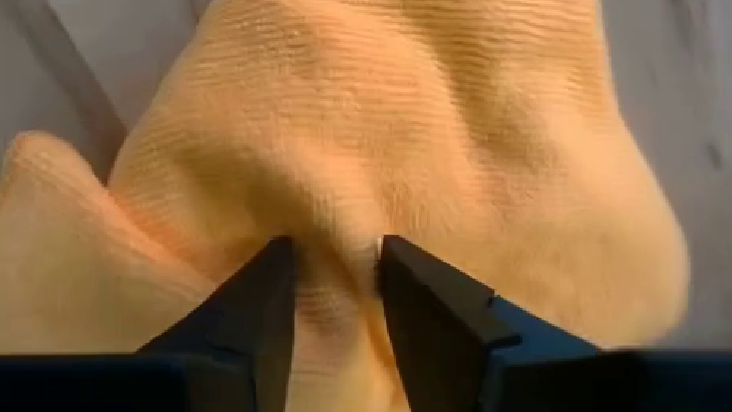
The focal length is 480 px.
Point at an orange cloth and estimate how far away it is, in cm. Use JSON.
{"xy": [386, 100], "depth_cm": 10.8}
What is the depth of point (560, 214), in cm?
12.3
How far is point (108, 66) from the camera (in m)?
0.150
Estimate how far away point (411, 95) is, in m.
0.110
